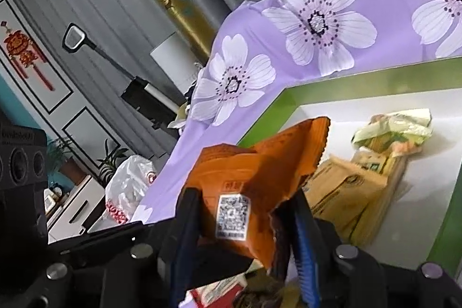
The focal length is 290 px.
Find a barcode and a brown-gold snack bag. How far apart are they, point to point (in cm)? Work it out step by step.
Barcode: at (233, 214), depth ≈ 9.7 cm
Brown-gold snack bag: at (243, 185), depth ≈ 10.2 cm
Difference across the image ≈ 1.0 cm
Depth difference = 10.2 − 9.7 = 0.5 cm
Distance = √(difference across the image² + depth difference²) = √(1.0² + 0.5²) = 1.1 cm
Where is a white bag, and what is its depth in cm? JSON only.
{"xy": [136, 174], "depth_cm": 90.5}
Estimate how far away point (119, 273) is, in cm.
6.4
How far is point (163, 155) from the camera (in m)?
2.26
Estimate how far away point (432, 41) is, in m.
0.37
